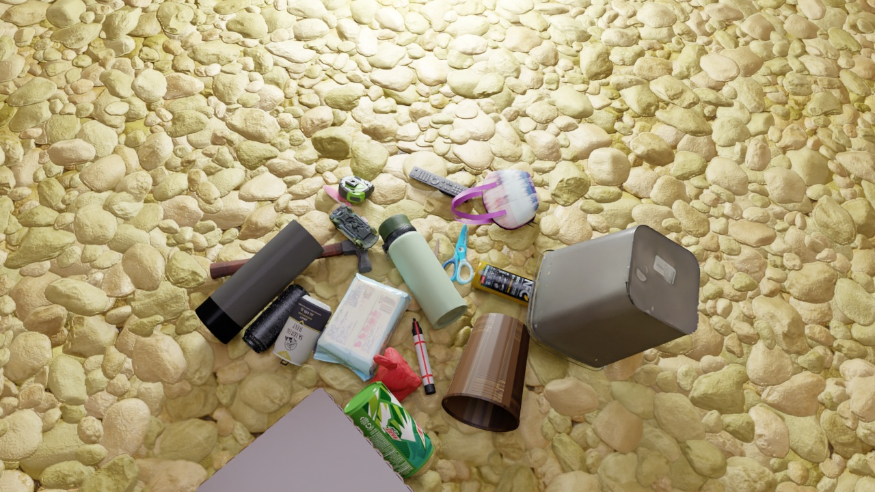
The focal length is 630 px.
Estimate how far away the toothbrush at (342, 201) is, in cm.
128.2
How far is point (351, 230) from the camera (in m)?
1.20
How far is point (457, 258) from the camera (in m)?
1.24
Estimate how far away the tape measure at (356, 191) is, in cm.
128.4
